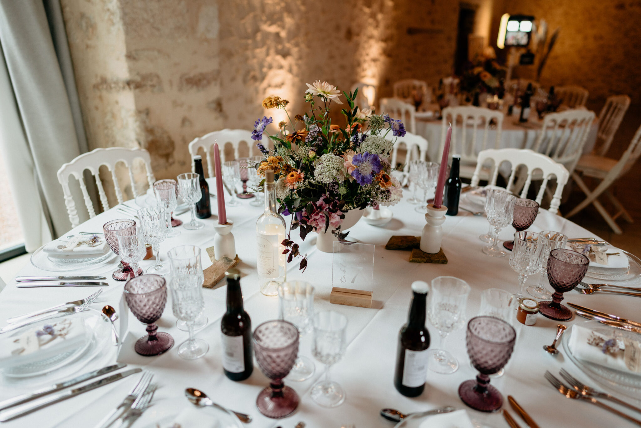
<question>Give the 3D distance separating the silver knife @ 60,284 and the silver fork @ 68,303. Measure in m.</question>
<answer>0.105</answer>
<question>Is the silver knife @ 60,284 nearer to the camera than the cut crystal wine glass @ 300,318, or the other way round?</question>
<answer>cut crystal wine glass</answer>
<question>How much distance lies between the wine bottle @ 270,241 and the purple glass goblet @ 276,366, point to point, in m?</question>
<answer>0.351</answer>
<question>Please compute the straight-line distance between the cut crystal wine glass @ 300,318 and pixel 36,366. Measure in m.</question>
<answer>0.476</answer>
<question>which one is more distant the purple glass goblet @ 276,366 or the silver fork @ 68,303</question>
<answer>silver fork</answer>
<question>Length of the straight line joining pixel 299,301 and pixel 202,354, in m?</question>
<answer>0.221</answer>
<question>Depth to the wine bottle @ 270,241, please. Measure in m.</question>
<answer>1.043</answer>
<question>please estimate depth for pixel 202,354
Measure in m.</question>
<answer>0.895</answer>
